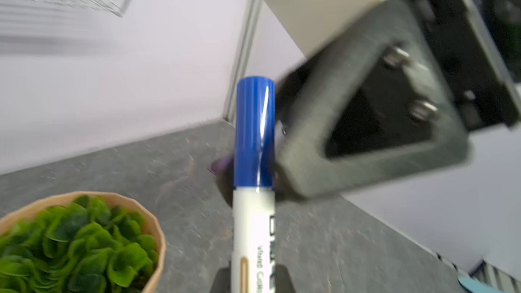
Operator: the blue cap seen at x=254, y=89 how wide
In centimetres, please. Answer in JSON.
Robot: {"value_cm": 1.2}
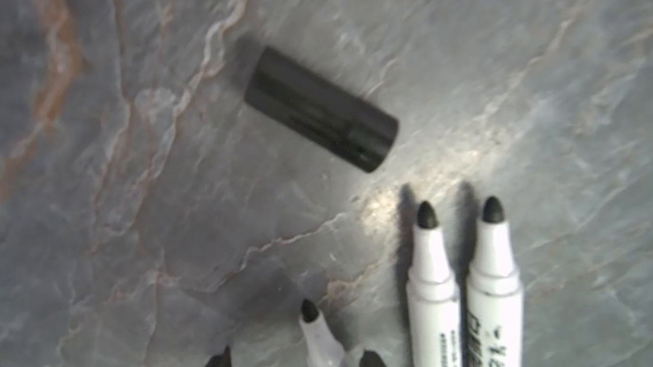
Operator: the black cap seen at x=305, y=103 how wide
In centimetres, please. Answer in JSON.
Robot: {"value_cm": 1.3}
